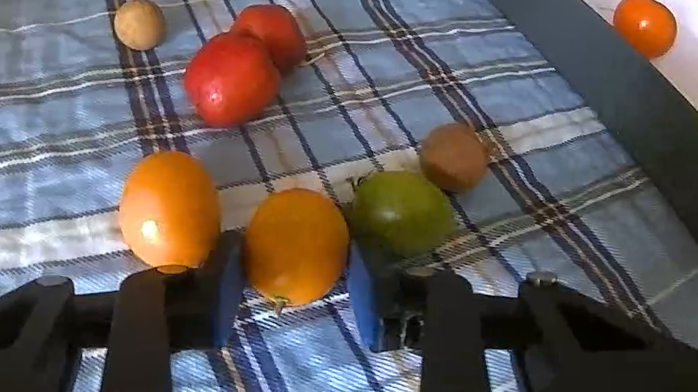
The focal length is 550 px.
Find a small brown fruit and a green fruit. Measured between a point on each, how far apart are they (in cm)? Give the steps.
Small brown fruit: pixel (141, 24), depth ≈ 22.9 cm
Green fruit: pixel (398, 209), depth ≈ 16.5 cm
Difference in the image plane ≈ 12.0 cm
Depth difference = 22.9 − 16.5 = 6.4 cm
Total distance = √(difference in the image plane² + depth difference²) = √(12.0² + 6.4²) = 13.6 cm
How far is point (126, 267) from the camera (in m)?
0.161
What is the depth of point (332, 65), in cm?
24.1
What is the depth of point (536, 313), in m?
0.082
